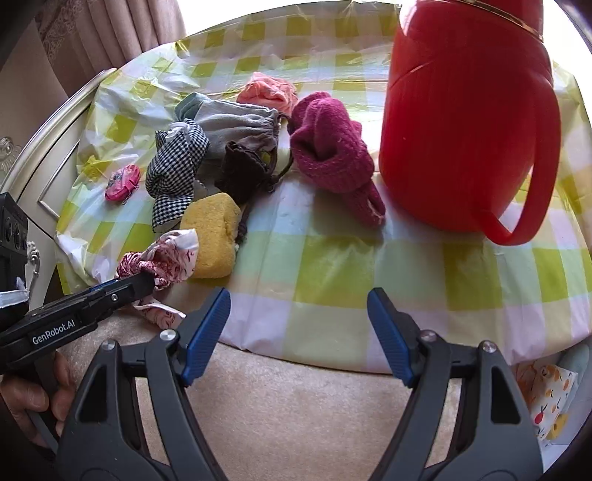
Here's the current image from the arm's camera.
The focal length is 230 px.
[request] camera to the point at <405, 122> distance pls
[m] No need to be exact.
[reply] Approximately 0.12 m.
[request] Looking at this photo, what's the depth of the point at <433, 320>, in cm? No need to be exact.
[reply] Approximately 13 cm.
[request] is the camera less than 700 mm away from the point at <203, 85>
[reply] Yes.
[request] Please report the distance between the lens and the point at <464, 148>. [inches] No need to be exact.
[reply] Approximately 4 in.
